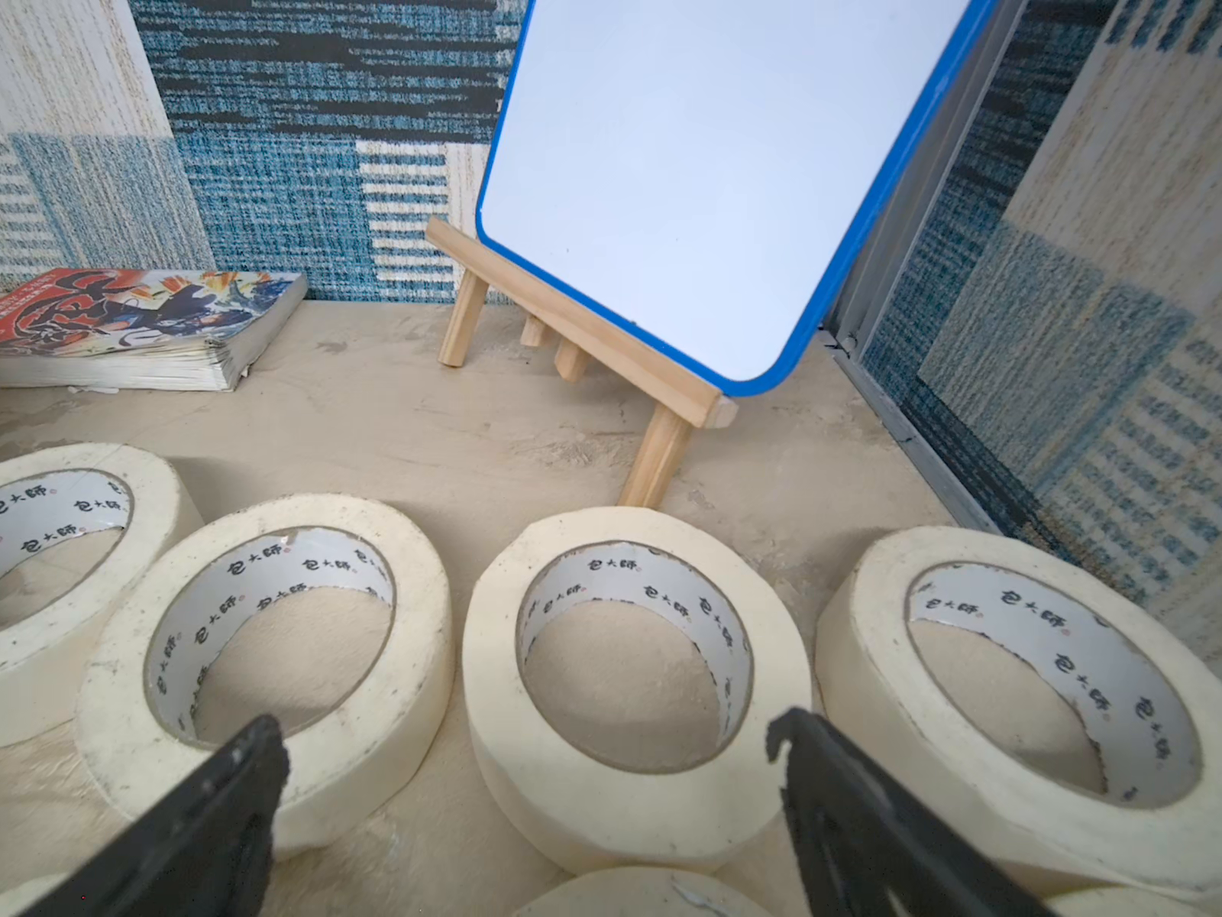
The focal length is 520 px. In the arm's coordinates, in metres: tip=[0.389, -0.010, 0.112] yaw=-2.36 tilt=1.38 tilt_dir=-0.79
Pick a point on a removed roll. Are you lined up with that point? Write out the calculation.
Removed roll: pixel (603, 816)
Spot straight below the gripper: (530, 912)
Error right in the image ≈ 0.019 m
Error up in the image ≈ 0.011 m
Image right, in the arm's axes = (cos(yaw), sin(yaw)) = (cos(-2.36), sin(-2.36)) = (-0.710, -0.704)
Image up, in the arm's axes = (-sin(yaw), cos(yaw)) = (0.704, -0.710)
Move = error right · image right + error up · image up = 0.019 · (-0.710, -0.704) + 0.011 · (0.704, -0.710) = (-0.006, -0.021) m
Goal = tip + move = (0.389, -0.010) + (-0.006, -0.021) = (0.383, -0.031) m
Distance to move = √((-0.006)² + (-0.021)²) = 0.022 m
Lined up (within 0.02 m)? 0.022 ≥ 0.02, so no
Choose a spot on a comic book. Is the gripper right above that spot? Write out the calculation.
Comic book: pixel (99, 329)
Spot straight below the gripper: (530, 912)
Error right in the image ≈ -0.300 m
Error up in the image ≈ 0.280 m
Image right, in the arm's axes = (cos(yaw), sin(yaw)) = (cos(-2.36), sin(-2.36)) = (-0.710, -0.704)
Image up, in the arm's axes = (-sin(yaw), cos(yaw)) = (0.704, -0.710)
Move = error right · image right + error up · image up = -0.300 · (-0.710, -0.704) + 0.280 · (0.704, -0.710) = (0.410, 0.012) m
Goal = tip + move = (0.389, -0.010) + (0.410, 0.012) = (0.799, 0.002) m
Distance to move = √(0.410² + 0.012²) = 0.410 m
Lined up (within 0.02 m)? 0.410 ≥ 0.02, so no
